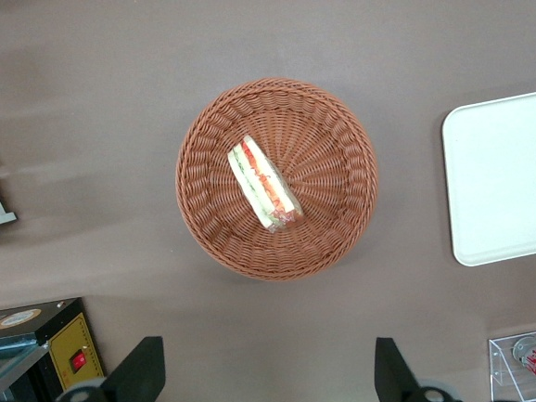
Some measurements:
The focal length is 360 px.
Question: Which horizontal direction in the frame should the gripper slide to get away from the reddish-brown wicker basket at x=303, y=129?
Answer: left

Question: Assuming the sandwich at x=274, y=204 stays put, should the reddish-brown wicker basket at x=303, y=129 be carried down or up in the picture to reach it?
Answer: down

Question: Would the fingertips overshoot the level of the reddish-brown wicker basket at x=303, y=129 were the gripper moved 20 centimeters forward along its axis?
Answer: no

